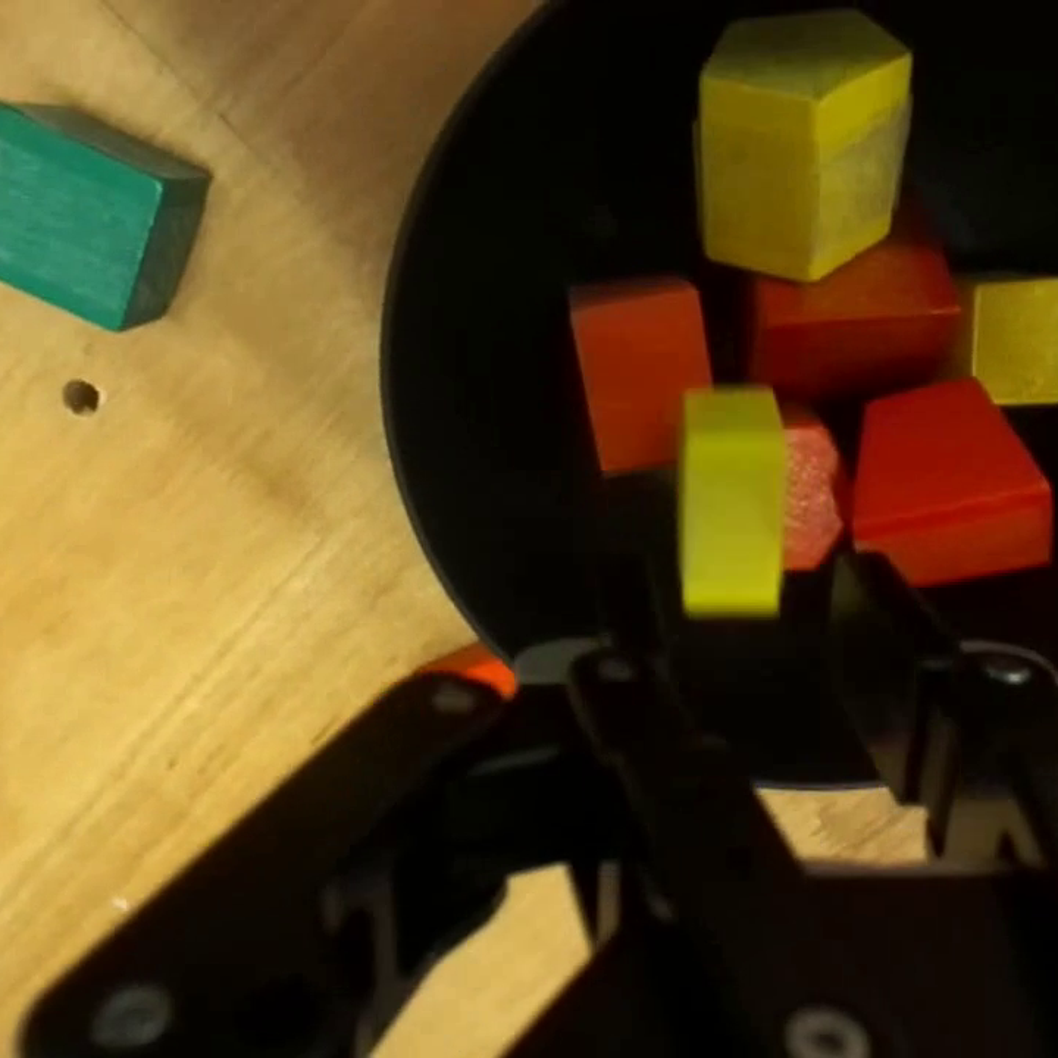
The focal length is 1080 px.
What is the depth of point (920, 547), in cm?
21.2
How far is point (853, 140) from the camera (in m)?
0.206
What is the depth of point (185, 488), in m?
0.287
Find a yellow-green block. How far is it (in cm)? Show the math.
Location: (733, 465)
Edge pixels: (732, 388), (732, 614)
Size in the image = 614 − 388 = 226 px
Real size ≈ 4.3 cm
Depth = focal length × real size / size in the image = 1080 × 4.3 / 226 = 20.5 cm
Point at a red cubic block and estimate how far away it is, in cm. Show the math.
Location: (642, 357)
Edge pixels: (630, 282), (660, 464)
Size in the image = √((660 − 630)² + (464 − 282)²) = 184 px
Real size ≈ 3.9 cm
Depth = focal length × real size / size in the image = 1080 × 3.9 / 184 = 22.9 cm
